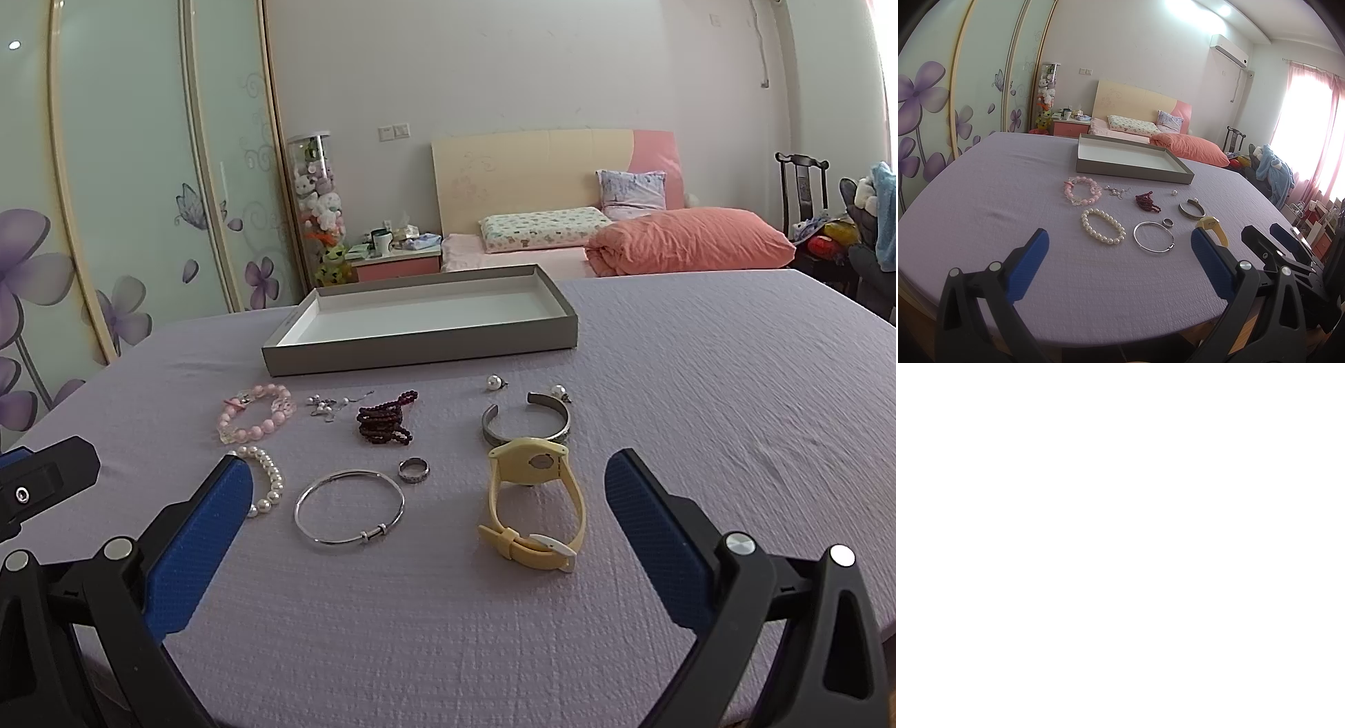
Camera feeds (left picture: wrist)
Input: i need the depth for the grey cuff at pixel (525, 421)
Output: about 317 mm
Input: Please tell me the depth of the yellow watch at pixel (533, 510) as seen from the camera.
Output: about 236 mm
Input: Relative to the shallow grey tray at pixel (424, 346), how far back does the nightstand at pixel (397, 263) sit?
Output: about 1732 mm
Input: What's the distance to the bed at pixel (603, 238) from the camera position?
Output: about 1406 mm
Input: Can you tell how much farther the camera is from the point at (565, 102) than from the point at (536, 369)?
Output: about 1649 mm
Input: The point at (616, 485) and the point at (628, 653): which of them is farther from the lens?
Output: the point at (628, 653)
